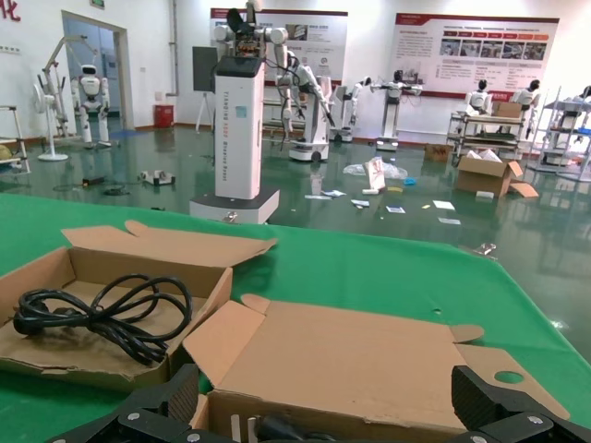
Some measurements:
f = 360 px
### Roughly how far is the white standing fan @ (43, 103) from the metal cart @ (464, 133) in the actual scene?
6052mm

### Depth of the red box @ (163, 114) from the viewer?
6916mm

